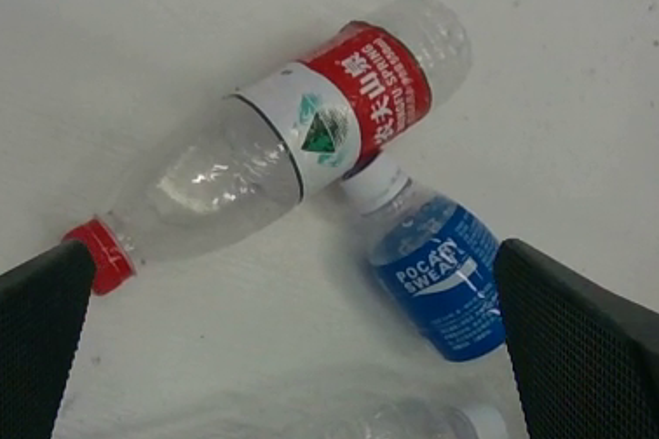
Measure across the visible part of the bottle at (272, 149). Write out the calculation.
Physical size ≈ 5.7 cm
Edges: (235, 93), (303, 196)
Size in the image = √((303 - 235)² + (196 - 93)²) = 123 px
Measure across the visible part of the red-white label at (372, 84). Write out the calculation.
Physical size ≈ 5.8 cm
Edges: (340, 33), (402, 132)
Size in the image = √((402 - 340)² + (132 - 33)²) = 117 px
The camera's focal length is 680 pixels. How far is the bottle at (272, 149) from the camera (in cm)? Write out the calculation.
Distance from the camera = focal length × physical size / size in the image = 680 × 5.7 / 123 = 31.5 cm
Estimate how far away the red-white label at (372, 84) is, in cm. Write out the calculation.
Distance from the camera = focal length × physical size / size in the image = 680 × 5.8 / 117 = 33.7 cm
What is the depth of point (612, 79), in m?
0.476
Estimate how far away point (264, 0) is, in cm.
37.6
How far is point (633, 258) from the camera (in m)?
0.466
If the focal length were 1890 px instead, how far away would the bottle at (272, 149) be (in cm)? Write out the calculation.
Distance from the camera = focal length × physical size / size in the image = 1890 × 5.7 / 123 = 87.6 cm
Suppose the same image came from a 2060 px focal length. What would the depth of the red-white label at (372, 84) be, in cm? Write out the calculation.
Distance from the camera = focal length × physical size / size in the image = 2060 × 5.8 / 117 = 102.1 cm
